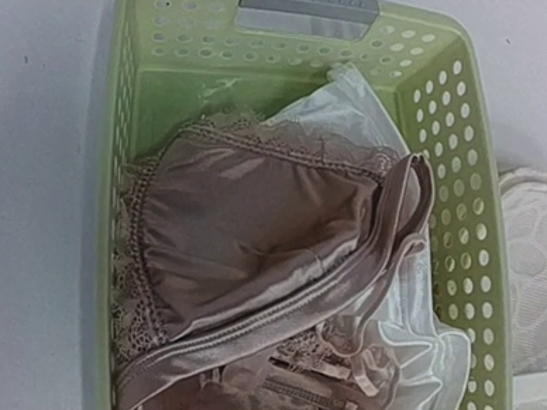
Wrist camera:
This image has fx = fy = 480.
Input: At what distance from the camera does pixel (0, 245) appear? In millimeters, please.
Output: The camera is separated from pixel (0, 245) by 253 millimeters.
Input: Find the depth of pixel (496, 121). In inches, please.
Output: From where the picture was taken, pixel (496, 121) is about 14.5 inches away.
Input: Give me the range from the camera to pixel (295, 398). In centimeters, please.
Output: In this image, the depth of pixel (295, 398) is roughly 24.7 centimeters.
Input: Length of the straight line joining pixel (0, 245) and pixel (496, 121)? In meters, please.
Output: A straight line from pixel (0, 245) to pixel (496, 121) would be 0.376 meters long.
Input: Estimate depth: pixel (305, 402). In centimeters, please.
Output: The camera is separated from pixel (305, 402) by 24.6 centimeters.
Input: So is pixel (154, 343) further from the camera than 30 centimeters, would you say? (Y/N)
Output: N
